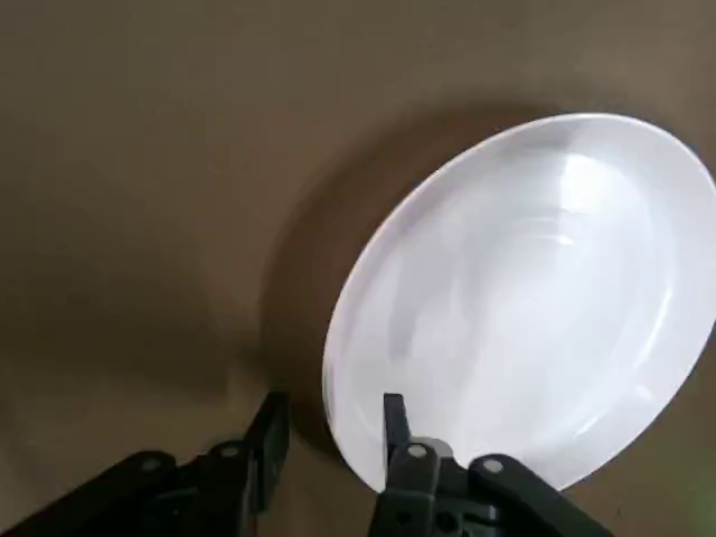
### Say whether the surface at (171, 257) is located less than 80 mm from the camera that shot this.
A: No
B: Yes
A

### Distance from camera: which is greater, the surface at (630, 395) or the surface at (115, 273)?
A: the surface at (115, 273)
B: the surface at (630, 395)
B

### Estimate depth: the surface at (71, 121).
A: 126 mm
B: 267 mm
A

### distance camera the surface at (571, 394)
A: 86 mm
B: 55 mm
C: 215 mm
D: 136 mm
C

